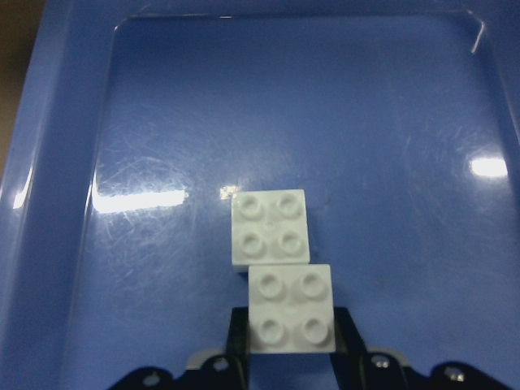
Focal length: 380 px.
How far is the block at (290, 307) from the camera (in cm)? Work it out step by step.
True size ≈ 3.2 cm
Endpoints: (290, 265), (292, 352)
Size in pixels = √((292 − 290)² + (352 − 265)²) = 87 px
Depth = focal length × true size / size in pixels = 380 × 3.2 / 87 = 14.0 cm
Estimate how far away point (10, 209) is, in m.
0.15
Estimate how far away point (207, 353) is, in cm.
11.9
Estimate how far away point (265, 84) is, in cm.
20.7
